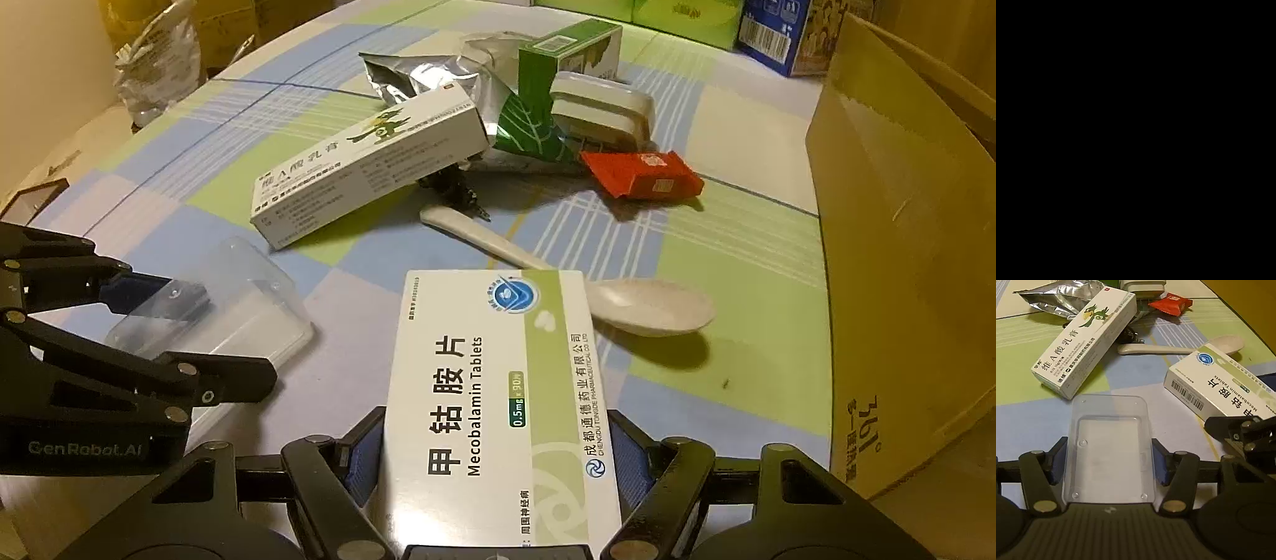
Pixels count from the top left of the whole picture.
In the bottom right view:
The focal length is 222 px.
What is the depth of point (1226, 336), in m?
0.24
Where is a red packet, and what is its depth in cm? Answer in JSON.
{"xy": [1170, 303], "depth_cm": 28.1}
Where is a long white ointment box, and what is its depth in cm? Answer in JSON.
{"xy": [1084, 343], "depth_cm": 19.0}
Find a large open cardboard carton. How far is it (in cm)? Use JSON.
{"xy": [1271, 289], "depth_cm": 22.0}
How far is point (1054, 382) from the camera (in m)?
0.18
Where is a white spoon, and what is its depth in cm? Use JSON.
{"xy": [1168, 350], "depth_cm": 23.7}
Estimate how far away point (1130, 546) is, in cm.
4.5
